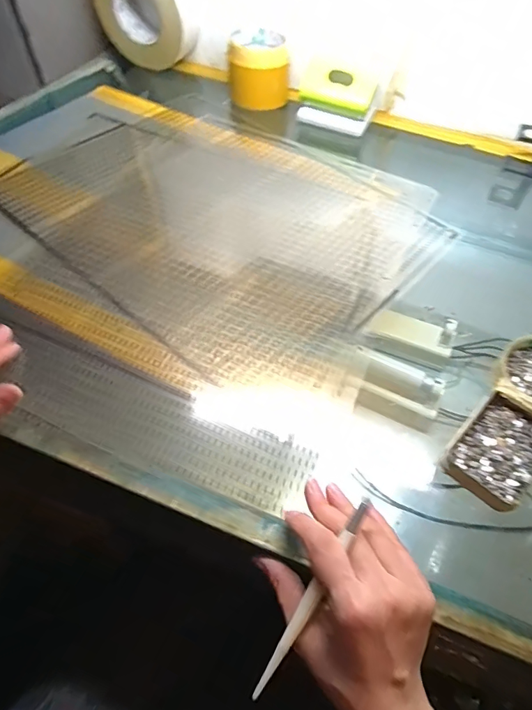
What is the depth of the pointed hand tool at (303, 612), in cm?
27.6
